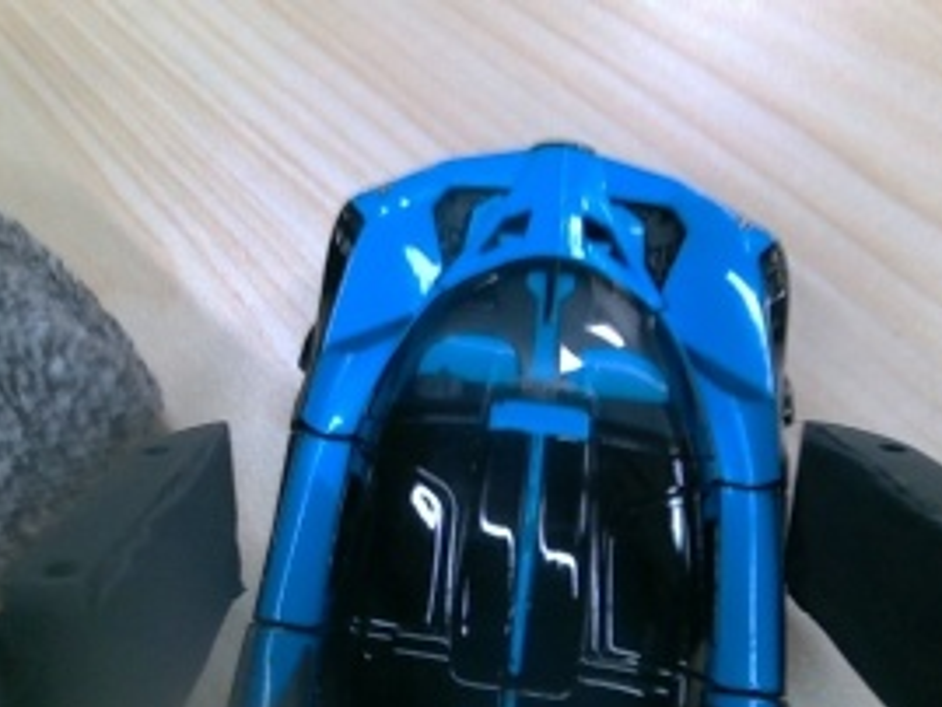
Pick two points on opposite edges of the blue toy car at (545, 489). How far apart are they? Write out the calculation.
Real size: about 5.5 cm
Endpoints: (285, 489), (782, 489)
Apparent size = 782 - 285 = 497 px
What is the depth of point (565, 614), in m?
0.071
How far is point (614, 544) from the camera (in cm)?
7.4
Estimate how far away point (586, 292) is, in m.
0.104
